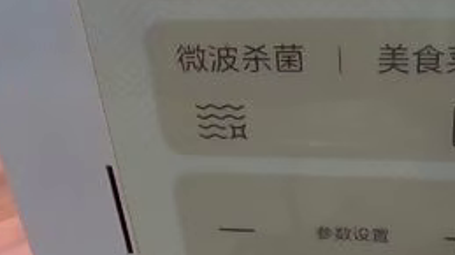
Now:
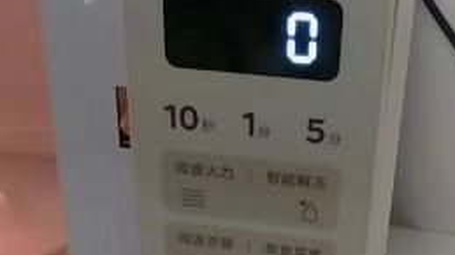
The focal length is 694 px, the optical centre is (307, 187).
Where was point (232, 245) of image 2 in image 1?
[303, 62]
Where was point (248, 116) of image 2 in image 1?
out of view
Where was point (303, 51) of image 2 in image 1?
out of view
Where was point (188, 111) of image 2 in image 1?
out of view
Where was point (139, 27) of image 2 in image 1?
out of view
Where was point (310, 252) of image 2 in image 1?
out of view
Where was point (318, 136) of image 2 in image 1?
out of view
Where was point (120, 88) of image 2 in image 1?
out of view
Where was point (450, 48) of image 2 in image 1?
out of view
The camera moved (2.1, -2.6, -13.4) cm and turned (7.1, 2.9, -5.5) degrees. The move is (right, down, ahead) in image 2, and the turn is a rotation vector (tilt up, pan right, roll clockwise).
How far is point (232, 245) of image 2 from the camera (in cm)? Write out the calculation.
Same point in image 1: (303, 62)
Lens distortion: small
Corrected for the turn = (303, 62) rotated by (-7.1, -2.9, 5.5) degrees = (276, 148)
Parallax in y = 148 - 245 = -97 px
Pixels from centre = 148 - 187 = -39 px
Depth = (focal length · move down - pixels from centre · move ahead) / parallax = (694 · (-2.6) - (-39) · (-13.4)) / (-97) = (-1804.4 - 522.6) / (-97) = -2327 / (-97) = 24.0 cm
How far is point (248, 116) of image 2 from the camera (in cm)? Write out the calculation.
Same point in image 1: out of view, so can't triangulate
Depth by eye ≈ 21.9 cm
